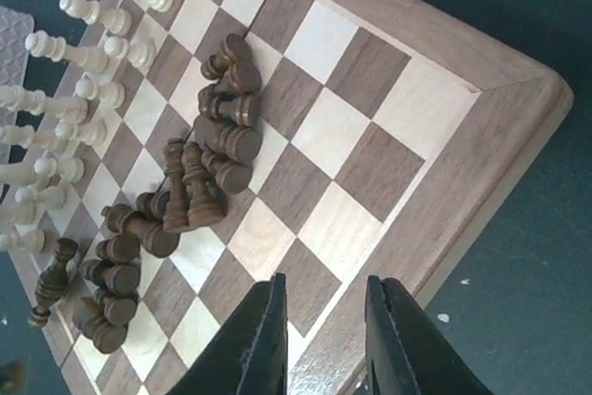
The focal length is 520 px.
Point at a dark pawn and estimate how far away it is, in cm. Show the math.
Location: (54, 280)
Endpoints: (32, 324), (73, 240)
Span in pixels = sqrt((73 - 32)^2 + (324 - 240)^2) = 93 px
Real span: about 5.8 cm
Distance = focal length * real span / span in pixels = 520 * 5.8 / 93 = 32.4 cm
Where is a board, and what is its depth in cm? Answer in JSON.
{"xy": [403, 123], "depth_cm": 20.9}
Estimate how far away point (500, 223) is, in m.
0.204
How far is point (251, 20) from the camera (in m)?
0.266
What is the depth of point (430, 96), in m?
0.204
